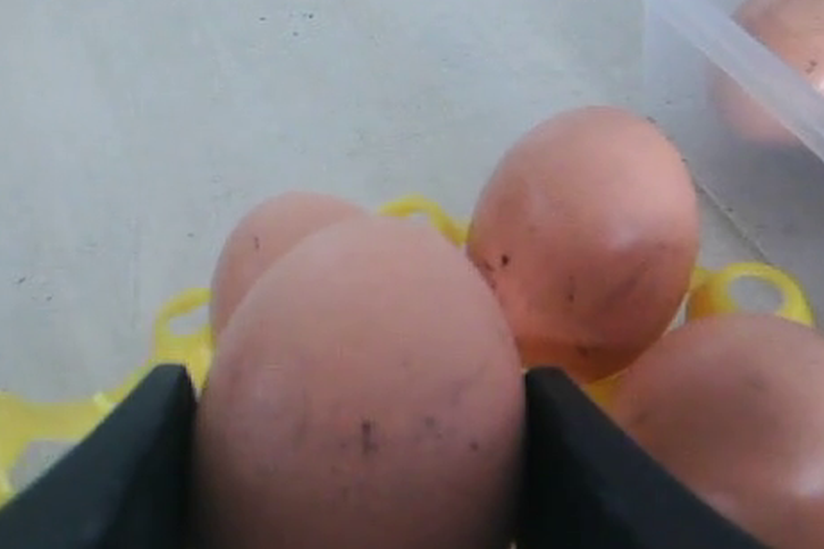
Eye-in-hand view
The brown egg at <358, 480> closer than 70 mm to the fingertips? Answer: yes
